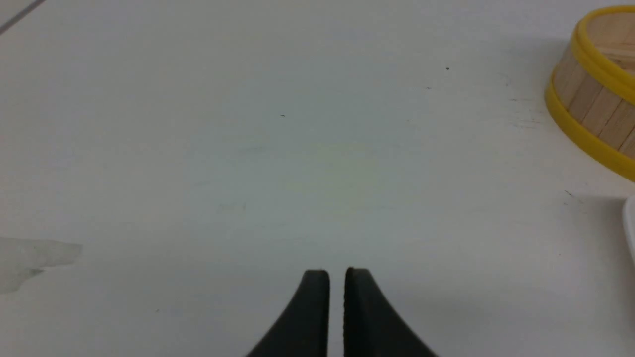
- far object the point at (337, 73) vs the point at (542, 18): The point at (542, 18)
- the point at (52, 24) camera range: 45.8 centimetres
- the point at (200, 279) vs the point at (355, 325) closest: The point at (355, 325)
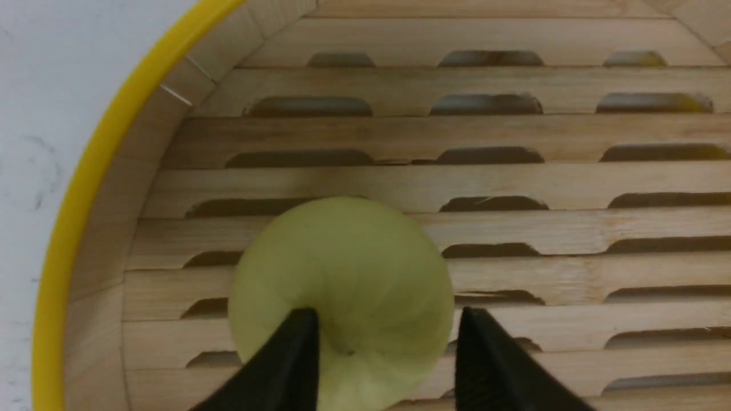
- the point at (12, 385) camera range: 17.0 centimetres
- the point at (362, 63) vs the point at (51, 391) closest: The point at (51, 391)
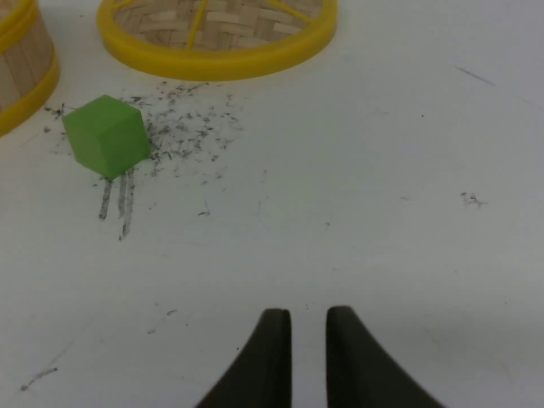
- the point at (494, 207) camera range: 30.9 centimetres
- the point at (222, 250) vs the point at (219, 92) closest: The point at (222, 250)
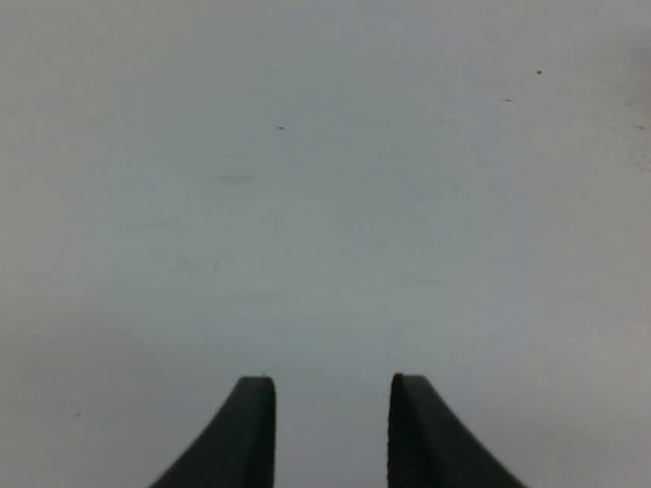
- the point at (546, 448) camera range: 25.2 centimetres
- the point at (19, 178) vs the point at (436, 408) closest: The point at (436, 408)
